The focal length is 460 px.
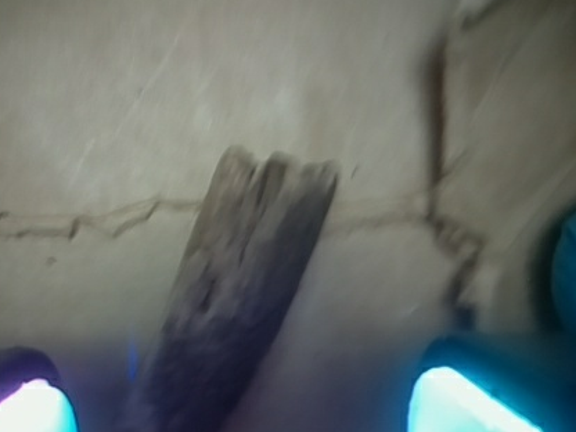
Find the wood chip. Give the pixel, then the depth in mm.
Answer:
(238, 297), 89 mm

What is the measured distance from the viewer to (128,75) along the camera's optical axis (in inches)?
3.60

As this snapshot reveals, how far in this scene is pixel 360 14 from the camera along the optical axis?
9.9 cm

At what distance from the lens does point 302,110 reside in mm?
97

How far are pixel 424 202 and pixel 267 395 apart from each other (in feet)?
0.17

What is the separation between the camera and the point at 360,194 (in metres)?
0.10

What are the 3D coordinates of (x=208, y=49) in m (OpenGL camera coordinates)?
(-0.016, 0.035, -0.094)

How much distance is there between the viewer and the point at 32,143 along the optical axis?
0.288 feet

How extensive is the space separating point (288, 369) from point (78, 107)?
70mm

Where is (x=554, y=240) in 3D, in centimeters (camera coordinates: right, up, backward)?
(5.9, -0.5, -10.5)

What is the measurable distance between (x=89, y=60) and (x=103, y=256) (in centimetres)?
4.1

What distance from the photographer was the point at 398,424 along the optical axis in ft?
0.33

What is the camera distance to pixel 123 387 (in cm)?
9.0

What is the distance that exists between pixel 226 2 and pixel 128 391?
8.4 cm

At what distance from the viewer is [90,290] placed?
90 millimetres
